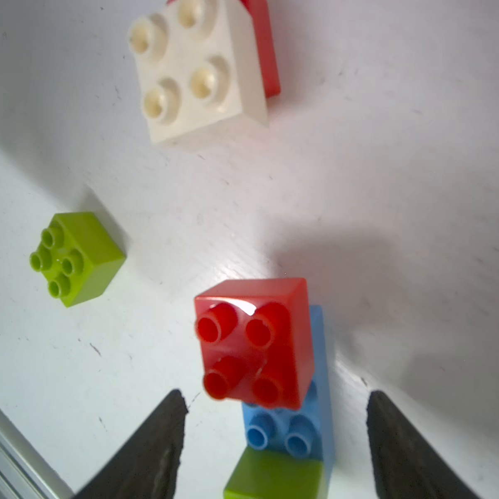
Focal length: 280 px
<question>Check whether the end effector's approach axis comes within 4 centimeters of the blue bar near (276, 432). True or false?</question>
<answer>true</answer>
